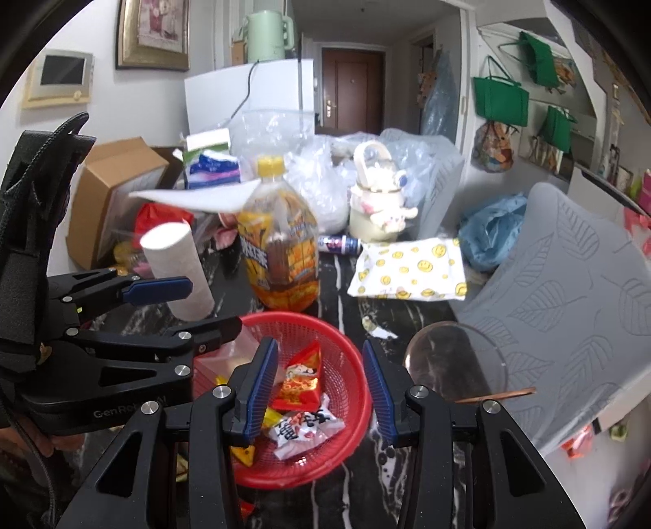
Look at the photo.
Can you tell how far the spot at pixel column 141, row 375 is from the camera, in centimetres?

approximately 7.5 centimetres

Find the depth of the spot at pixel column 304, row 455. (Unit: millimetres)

approximately 181 millimetres

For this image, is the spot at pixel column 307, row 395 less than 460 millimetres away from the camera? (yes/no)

yes

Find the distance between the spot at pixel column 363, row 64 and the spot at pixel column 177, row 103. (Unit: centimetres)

approximately 317.7 centimetres

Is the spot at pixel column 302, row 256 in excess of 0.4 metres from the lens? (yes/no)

no

